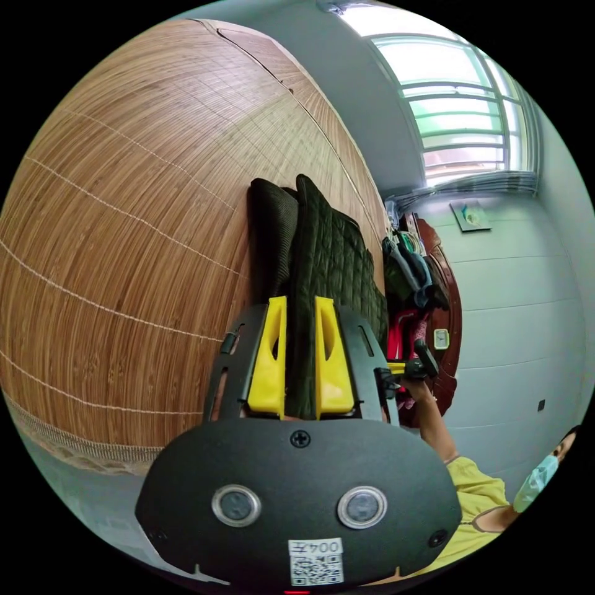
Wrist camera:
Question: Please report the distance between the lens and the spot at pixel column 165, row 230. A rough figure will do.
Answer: 11 centimetres

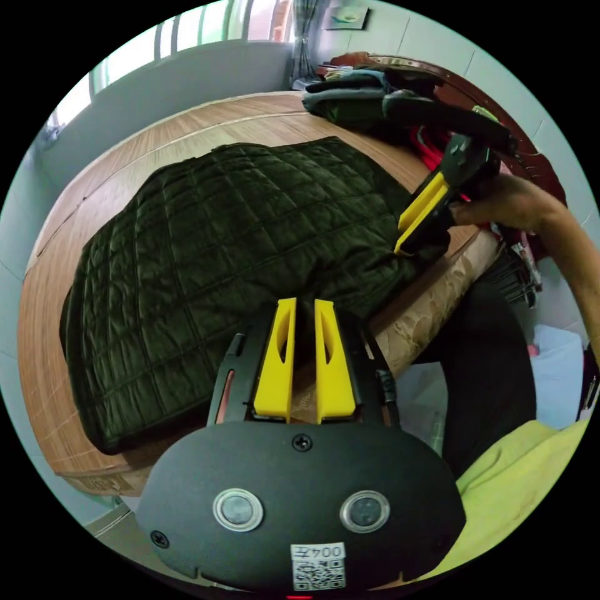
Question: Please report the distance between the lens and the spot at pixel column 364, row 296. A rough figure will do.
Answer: 18 centimetres

